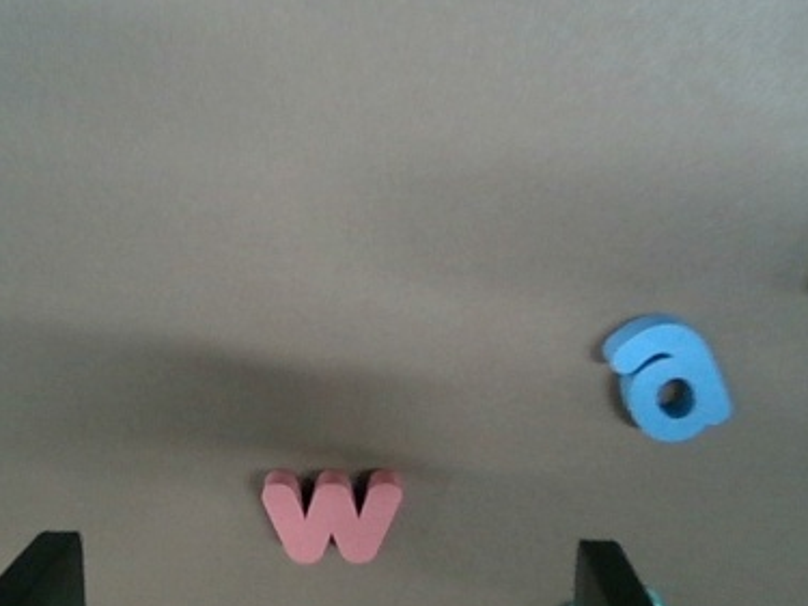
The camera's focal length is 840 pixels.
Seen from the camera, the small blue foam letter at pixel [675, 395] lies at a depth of 0.22 metres.
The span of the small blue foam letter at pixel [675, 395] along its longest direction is 0.03 metres.
